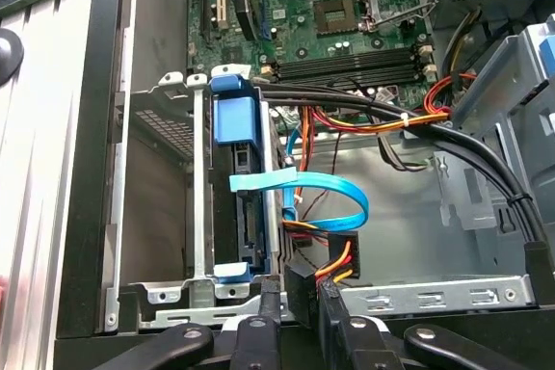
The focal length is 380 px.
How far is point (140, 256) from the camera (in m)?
0.25
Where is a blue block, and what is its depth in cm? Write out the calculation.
Pixel: (234, 114)
Edges: (236, 98), (236, 142)
Apparent size = 142 - 98 = 44 px
Physical size ~ 2.6 cm
Depth = focal length * physical size / apparent size = 380 * 2.6 / 44 = 22.5 cm
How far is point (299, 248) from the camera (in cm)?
32.1
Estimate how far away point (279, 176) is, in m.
0.20
